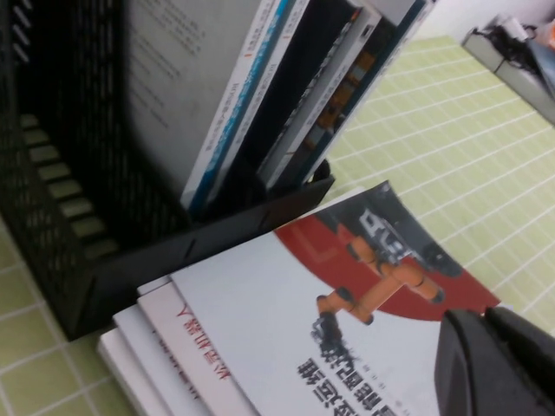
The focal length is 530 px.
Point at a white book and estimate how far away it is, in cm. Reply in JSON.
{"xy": [172, 385], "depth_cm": 37.2}
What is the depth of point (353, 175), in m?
0.674
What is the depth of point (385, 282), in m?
0.508
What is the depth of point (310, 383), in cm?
40.5
